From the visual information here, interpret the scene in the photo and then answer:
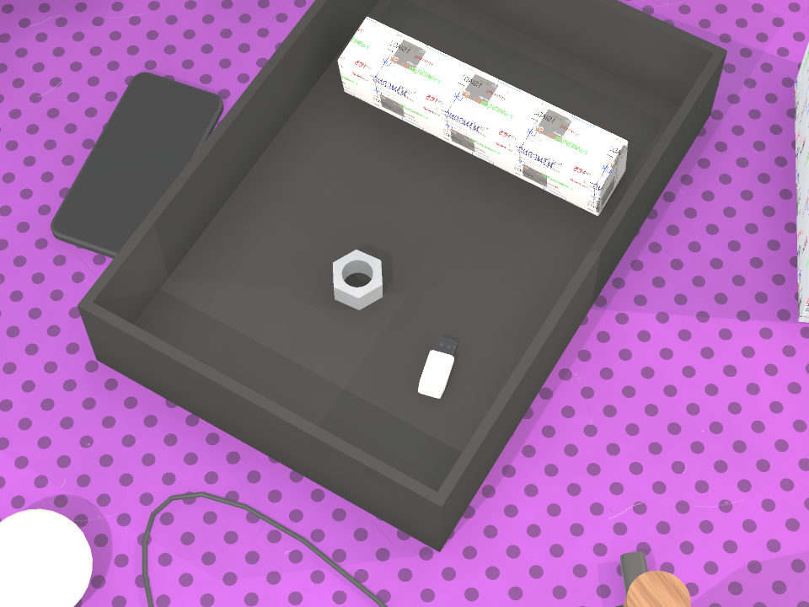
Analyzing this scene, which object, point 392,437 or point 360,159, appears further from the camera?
point 360,159

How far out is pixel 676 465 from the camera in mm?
1093

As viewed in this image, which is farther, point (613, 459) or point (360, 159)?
point (360, 159)

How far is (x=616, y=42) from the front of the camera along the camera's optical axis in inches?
47.31

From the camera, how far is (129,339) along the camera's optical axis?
106.2 centimetres

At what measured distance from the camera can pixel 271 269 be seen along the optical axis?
3.801ft

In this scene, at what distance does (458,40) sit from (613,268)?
0.714 ft

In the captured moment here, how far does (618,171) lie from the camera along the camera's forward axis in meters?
1.165

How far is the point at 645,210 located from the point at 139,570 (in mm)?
408

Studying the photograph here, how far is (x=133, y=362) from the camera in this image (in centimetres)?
109.3

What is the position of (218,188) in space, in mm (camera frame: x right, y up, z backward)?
(-125, 77, -1161)

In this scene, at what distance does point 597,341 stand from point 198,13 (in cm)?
38.8

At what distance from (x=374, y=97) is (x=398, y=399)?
227 millimetres

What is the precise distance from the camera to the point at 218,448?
3.608 ft

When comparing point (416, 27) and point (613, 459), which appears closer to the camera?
point (613, 459)

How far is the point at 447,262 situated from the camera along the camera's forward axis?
1161 millimetres

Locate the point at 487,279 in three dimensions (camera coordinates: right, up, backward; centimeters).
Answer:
(5.6, 1.6, -115.4)

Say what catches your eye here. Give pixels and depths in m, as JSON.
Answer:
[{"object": "phone", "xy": [135, 161], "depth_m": 1.194}, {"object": "box", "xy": [483, 115], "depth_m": 1.163}]
